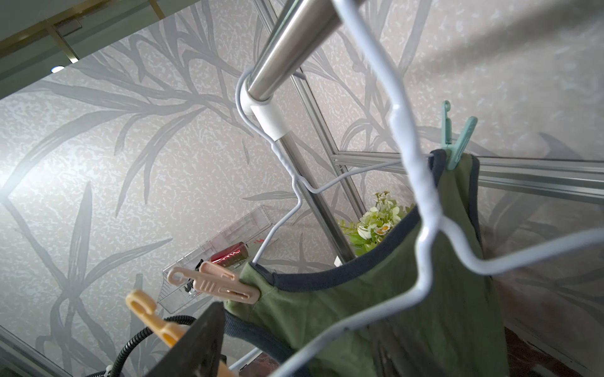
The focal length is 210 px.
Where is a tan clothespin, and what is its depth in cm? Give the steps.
Location: (217, 281)
Opposite edges: (172, 268), (259, 292)
Size in the image = sqrt((259 - 172)^2 + (292 - 268)^2) = 90 px
Real size ≈ 7.5 cm
Distance from the camera = focal length * real size / size in the image = 210 * 7.5 / 90 = 17.5 cm
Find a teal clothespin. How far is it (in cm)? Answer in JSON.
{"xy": [458, 147], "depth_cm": 24.1}
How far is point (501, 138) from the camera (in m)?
0.302
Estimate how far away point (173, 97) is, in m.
0.577
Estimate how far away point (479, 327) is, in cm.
28.6
